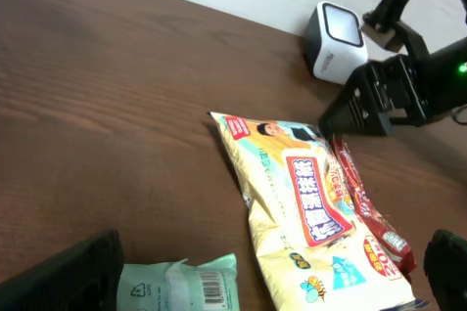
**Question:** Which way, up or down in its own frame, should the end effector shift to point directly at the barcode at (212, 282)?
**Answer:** Down

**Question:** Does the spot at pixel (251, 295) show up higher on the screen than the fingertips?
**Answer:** No

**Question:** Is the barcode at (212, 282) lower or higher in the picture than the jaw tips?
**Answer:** Lower

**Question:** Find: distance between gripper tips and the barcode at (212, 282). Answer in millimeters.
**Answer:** ~131 mm

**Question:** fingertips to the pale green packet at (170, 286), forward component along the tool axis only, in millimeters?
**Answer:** ~61 mm

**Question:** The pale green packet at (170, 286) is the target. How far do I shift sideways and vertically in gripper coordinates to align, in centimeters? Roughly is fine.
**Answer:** Left by 6 cm / down by 9 cm

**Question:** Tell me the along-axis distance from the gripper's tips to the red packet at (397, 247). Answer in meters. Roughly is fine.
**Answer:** ~0.13 m

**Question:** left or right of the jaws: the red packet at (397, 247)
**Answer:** Right

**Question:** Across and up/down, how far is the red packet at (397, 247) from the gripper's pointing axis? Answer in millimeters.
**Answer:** Right by 110 mm / down by 138 mm

